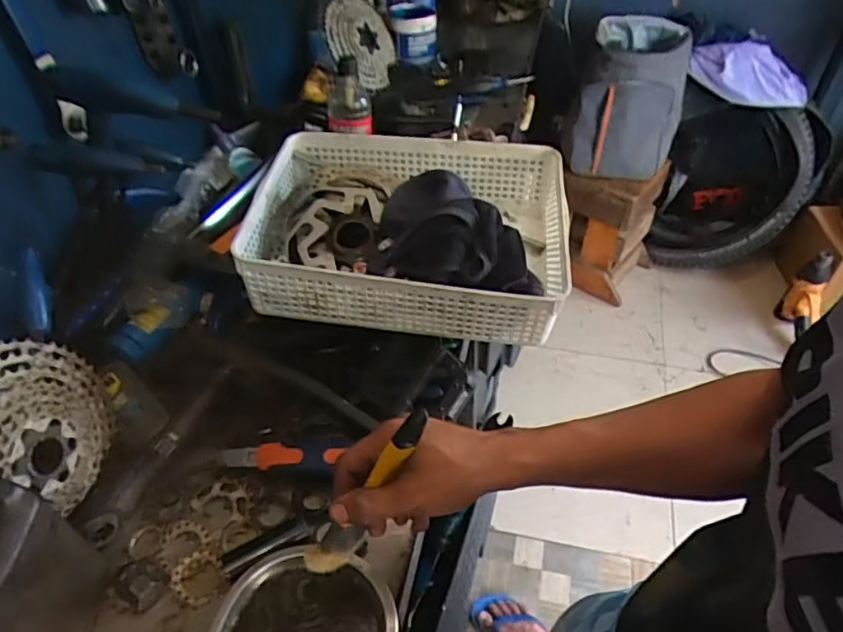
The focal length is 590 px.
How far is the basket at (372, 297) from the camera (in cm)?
65.9
